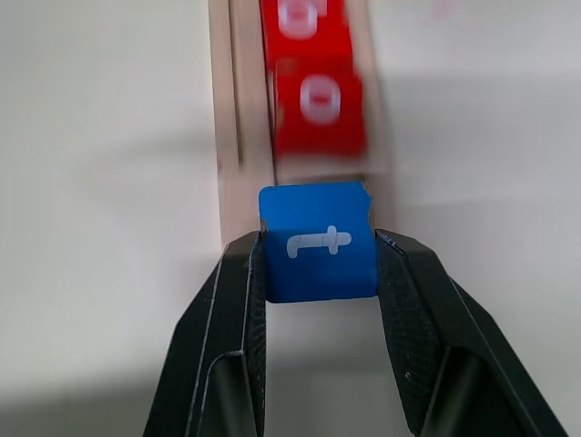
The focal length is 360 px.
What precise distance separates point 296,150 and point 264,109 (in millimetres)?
28

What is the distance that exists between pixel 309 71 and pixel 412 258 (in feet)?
0.295

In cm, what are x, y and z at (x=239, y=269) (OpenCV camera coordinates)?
(-1.1, 1.0, 7.4)

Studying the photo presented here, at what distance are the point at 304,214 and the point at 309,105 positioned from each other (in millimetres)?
53

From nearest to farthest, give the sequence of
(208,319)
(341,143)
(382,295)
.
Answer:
(208,319), (382,295), (341,143)

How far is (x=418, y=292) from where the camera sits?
0.068 m

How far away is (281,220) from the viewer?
9.9cm

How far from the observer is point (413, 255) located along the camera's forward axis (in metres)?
0.076

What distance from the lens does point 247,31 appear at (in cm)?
15.5

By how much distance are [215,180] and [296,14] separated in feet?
0.245

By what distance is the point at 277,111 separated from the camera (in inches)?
5.32

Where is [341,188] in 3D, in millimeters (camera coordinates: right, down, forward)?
(15, -9, 103)

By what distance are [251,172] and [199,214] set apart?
2.8cm

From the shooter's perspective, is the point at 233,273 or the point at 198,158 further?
the point at 198,158

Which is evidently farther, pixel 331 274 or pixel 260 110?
pixel 260 110

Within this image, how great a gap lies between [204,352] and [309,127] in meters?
0.094

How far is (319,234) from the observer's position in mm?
98

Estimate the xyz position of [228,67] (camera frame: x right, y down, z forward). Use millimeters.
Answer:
(-27, -66, 157)

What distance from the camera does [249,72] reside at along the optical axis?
0.499 ft

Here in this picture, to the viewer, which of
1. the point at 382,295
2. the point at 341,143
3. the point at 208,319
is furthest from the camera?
the point at 341,143

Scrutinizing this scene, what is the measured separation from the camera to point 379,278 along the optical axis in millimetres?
93

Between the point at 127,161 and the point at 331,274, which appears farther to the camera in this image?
the point at 127,161

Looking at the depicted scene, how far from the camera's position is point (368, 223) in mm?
99
